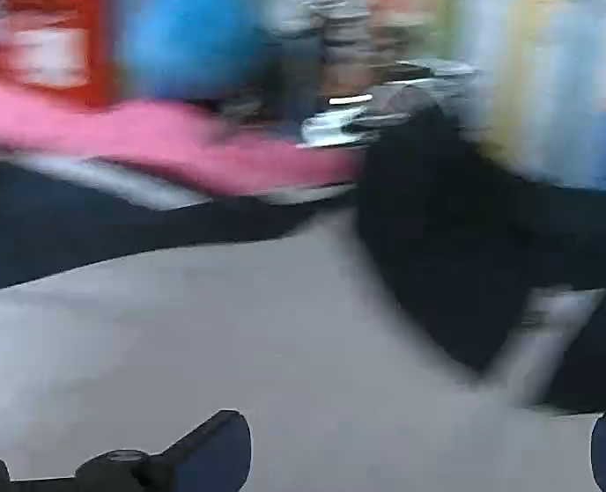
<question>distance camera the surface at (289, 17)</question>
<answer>37.5 centimeters</answer>
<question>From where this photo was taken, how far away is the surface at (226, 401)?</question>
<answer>19.3 centimeters</answer>
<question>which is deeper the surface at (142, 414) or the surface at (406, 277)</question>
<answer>The surface at (406, 277)</answer>
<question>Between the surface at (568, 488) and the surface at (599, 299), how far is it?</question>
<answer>8.8 centimeters</answer>
